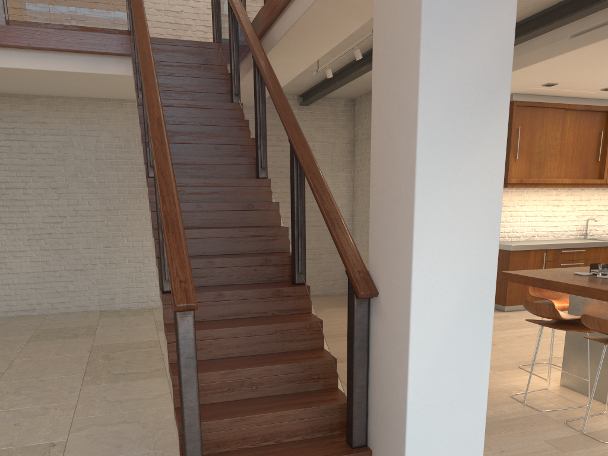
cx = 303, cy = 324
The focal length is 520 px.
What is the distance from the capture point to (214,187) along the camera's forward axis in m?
4.19

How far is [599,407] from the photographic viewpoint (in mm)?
3794

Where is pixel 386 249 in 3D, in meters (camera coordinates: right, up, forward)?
(0.40, 0.36, 2.47)

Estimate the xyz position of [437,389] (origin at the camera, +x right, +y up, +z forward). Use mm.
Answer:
(631, -305, 2438)

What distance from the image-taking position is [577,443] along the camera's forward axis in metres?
3.22

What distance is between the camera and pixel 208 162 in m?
4.38

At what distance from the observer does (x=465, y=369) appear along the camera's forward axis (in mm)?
2463

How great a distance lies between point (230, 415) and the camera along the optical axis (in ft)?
9.25

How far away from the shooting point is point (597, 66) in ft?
17.4

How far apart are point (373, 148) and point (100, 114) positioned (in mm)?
5691

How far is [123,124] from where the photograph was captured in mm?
7023

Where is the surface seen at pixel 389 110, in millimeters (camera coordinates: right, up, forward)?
(387, 968, 2337)

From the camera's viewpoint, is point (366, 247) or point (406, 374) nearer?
point (406, 374)

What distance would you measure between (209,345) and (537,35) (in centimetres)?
400

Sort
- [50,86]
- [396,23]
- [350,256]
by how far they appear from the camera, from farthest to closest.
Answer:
[50,86] → [350,256] → [396,23]

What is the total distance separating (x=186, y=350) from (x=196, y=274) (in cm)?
123

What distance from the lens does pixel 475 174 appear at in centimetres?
226

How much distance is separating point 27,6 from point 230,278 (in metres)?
4.03

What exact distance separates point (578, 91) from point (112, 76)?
562 centimetres

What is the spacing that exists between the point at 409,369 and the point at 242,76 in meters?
3.64

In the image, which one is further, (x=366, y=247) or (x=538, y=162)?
(x=366, y=247)

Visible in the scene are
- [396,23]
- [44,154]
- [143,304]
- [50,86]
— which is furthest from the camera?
[143,304]

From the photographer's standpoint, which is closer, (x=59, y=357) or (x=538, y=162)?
(x=59, y=357)
